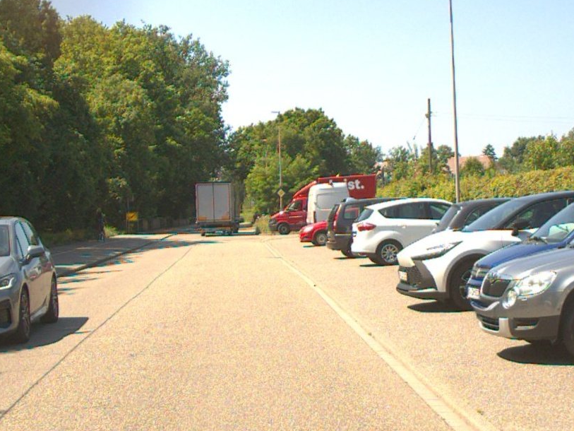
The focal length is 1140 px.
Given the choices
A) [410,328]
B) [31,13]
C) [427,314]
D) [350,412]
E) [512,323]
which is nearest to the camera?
[350,412]

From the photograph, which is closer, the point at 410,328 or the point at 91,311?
the point at 410,328

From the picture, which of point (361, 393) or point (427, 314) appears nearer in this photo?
point (361, 393)

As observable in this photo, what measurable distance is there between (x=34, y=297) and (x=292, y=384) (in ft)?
18.1

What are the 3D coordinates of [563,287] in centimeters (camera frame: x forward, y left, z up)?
(1098, -265, -66)

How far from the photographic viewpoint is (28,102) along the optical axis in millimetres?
48726

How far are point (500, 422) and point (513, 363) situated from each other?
2903 mm

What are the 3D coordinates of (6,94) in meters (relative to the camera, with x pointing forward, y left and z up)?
(46.55, 11.50, 4.74)

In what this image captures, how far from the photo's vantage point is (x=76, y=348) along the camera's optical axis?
13.0m

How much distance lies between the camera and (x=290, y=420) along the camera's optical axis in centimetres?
855

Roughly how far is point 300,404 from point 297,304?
9.43 m

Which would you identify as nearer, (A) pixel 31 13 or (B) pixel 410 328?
(B) pixel 410 328

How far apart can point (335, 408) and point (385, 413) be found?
1.47 feet

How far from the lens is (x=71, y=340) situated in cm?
1395

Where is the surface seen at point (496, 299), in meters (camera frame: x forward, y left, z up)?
(11.59, -2.12, -0.81)

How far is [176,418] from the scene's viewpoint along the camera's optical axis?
8.59 m

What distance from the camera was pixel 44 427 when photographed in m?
8.31

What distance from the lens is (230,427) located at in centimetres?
822

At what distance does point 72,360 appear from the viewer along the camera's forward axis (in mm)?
11988

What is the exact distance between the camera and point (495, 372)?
35.3ft

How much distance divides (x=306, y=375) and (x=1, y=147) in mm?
34157

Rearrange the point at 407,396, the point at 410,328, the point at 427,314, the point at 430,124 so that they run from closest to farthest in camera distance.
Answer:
the point at 407,396 < the point at 410,328 < the point at 427,314 < the point at 430,124

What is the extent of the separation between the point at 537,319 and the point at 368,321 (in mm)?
4940
